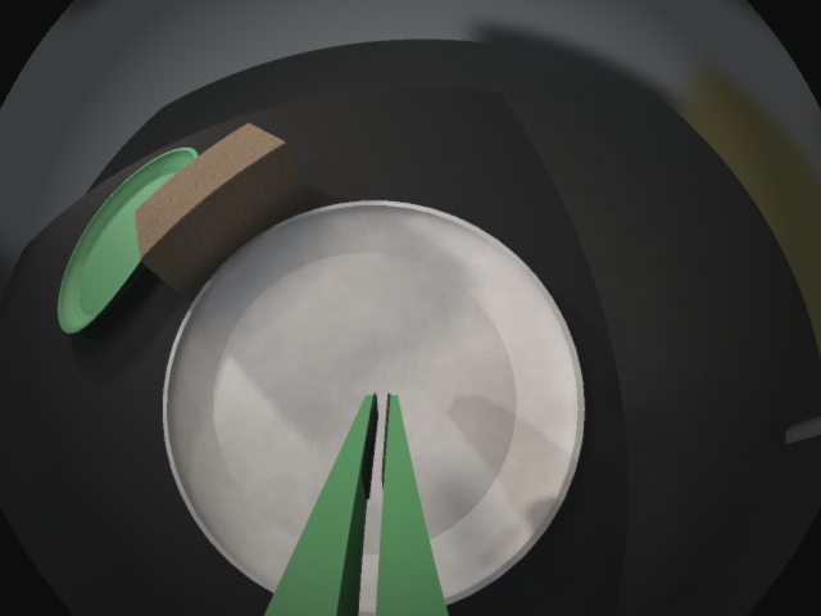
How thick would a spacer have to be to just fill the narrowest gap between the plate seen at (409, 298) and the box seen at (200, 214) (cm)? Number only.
1.0
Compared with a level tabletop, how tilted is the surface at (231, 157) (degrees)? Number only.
0
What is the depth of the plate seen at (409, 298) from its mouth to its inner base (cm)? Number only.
1.5
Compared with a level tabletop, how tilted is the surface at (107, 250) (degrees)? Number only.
0
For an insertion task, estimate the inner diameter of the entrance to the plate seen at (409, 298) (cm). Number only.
22.7
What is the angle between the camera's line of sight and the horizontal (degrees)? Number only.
64
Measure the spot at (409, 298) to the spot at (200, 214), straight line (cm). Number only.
13.9
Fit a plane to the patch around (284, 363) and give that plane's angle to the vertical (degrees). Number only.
90
